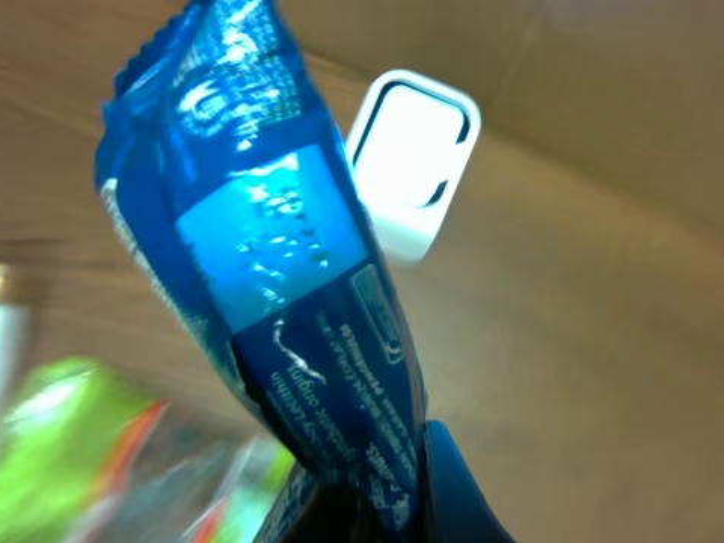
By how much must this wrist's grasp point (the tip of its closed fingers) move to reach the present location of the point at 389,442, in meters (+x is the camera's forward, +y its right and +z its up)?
(-0.029, -0.003, 0.012)

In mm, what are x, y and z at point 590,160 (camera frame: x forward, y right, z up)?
(453, 219, 106)

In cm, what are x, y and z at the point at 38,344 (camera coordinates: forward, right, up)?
(36.1, -22.8, -5.2)

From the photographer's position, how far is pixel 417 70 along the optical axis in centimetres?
44.2

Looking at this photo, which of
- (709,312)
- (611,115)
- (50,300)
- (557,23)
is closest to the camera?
(557,23)

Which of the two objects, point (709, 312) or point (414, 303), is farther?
point (709, 312)

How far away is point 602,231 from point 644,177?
0.07 metres

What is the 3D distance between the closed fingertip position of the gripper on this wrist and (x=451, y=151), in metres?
0.29

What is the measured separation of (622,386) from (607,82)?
251mm

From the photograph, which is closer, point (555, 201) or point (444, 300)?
point (444, 300)

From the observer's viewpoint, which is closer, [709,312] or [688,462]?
[688,462]

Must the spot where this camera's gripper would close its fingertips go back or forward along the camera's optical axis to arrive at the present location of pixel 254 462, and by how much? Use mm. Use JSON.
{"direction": "forward", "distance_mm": 236}

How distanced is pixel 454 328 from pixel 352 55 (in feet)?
0.88

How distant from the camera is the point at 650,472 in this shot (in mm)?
381

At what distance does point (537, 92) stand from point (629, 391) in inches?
10.52

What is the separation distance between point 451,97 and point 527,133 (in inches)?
5.47

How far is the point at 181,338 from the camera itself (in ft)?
1.22

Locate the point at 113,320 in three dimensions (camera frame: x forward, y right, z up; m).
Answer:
(0.371, -0.181, -0.036)

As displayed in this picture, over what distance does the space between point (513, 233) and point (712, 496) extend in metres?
0.27

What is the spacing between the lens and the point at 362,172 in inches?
13.92

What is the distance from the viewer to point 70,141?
0.41 m

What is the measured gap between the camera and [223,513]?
12.60 inches

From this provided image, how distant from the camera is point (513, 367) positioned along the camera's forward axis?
0.39 meters

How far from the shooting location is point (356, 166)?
354 mm

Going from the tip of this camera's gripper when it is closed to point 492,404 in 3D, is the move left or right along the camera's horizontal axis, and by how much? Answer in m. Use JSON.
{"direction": "right", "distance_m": 0.098}

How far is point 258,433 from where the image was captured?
358mm

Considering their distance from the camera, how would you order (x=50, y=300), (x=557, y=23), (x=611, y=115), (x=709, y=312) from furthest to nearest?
(x=709, y=312) → (x=611, y=115) → (x=50, y=300) → (x=557, y=23)
